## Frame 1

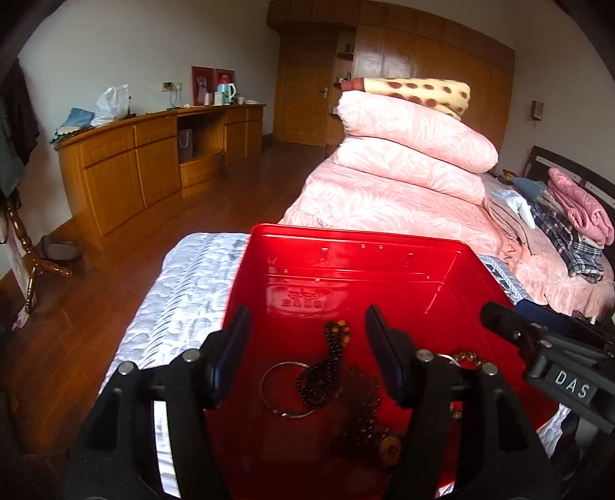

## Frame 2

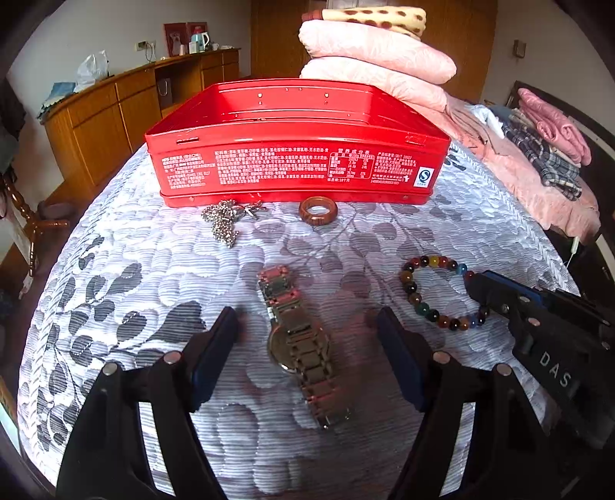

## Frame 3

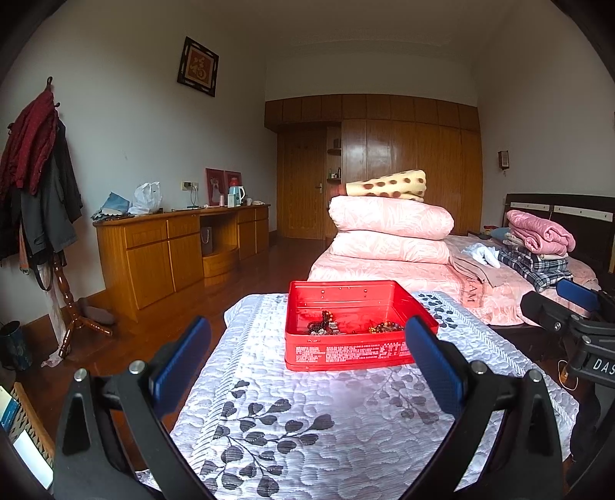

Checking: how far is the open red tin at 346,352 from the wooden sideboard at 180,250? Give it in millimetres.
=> around 1702mm
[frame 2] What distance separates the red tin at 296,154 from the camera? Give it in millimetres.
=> around 155mm
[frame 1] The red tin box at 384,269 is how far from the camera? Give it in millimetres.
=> around 265mm
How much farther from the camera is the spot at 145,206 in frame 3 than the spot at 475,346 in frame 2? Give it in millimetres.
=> 1259mm
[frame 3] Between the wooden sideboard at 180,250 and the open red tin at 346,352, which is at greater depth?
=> the wooden sideboard
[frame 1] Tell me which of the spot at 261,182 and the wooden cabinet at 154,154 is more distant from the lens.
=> the spot at 261,182
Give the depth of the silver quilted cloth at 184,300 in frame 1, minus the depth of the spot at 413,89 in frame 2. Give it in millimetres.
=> -508mm
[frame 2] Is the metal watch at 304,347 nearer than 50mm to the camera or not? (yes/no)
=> no
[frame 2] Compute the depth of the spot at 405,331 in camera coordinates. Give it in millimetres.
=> around 87mm
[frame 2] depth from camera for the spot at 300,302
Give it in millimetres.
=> around 120mm
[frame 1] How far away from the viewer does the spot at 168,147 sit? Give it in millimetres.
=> around 1297mm
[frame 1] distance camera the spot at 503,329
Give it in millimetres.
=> around 102mm
